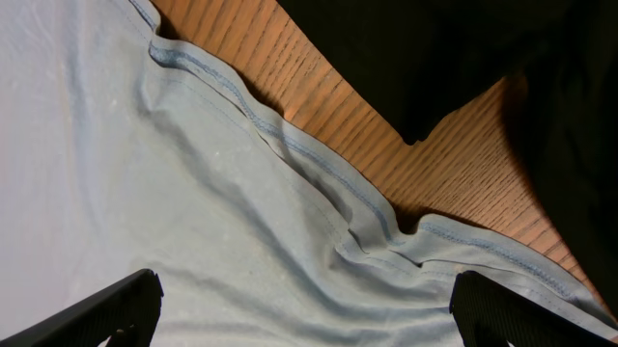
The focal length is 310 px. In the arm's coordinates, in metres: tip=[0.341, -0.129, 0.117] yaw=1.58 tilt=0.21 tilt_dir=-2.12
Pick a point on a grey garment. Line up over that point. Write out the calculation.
Grey garment: pixel (164, 178)
Spot straight below the gripper: (339, 167)
Gap right in the picture: about -0.133 m
Gap up in the picture: about -0.019 m
Picture right, in the arm's axes = (cos(yaw), sin(yaw)) = (cos(1.58), sin(1.58)) = (-0.009, 1.000)
Picture up, in the arm's axes = (-sin(yaw), cos(yaw)) = (-1.000, -0.009)
Move = gap right * picture right + gap up * picture up = -0.133 * (-0.009, 1.000) + (-0.019) * (-1.000, -0.009) = (0.020, -0.133) m
Target = tip + move = (0.341, -0.129) + (0.020, -0.133) = (0.361, -0.262) m
Distance to move = sqrt(0.020^2 + (-0.133)^2) = 0.134 m
Already lined up (within 0.02 m)? 0.134 >= 0.02, so no
